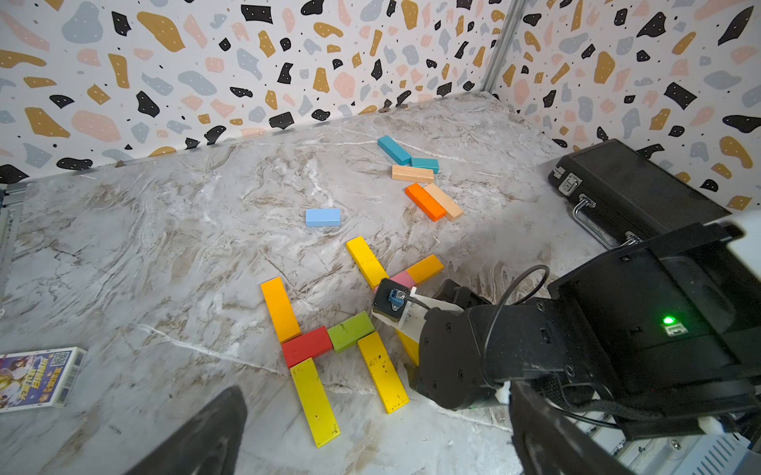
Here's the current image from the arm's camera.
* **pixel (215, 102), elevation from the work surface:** 65 millimeters
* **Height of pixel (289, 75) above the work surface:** 91 millimeters
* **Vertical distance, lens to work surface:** 373 millimeters
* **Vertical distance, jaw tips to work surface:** 267 millimeters
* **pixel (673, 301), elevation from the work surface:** 262 millimeters
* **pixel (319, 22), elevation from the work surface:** 173 millimeters
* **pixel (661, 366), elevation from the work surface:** 243 millimeters
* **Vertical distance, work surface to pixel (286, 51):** 133 millimeters
